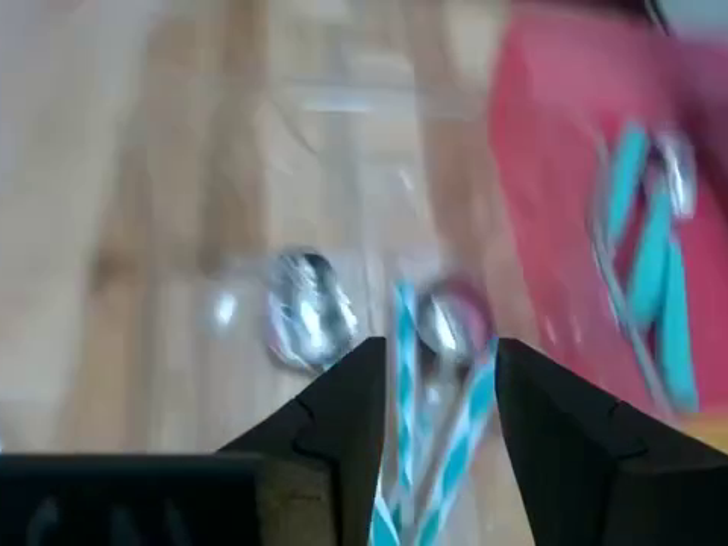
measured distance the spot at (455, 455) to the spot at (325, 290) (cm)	9.6
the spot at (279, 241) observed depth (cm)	26.5
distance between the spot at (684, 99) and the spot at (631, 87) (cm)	4.7
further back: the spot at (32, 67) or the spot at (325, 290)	spot at (32, 67)
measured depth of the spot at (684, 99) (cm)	36.9
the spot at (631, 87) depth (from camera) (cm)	36.4
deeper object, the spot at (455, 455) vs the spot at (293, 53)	spot at (293, 53)
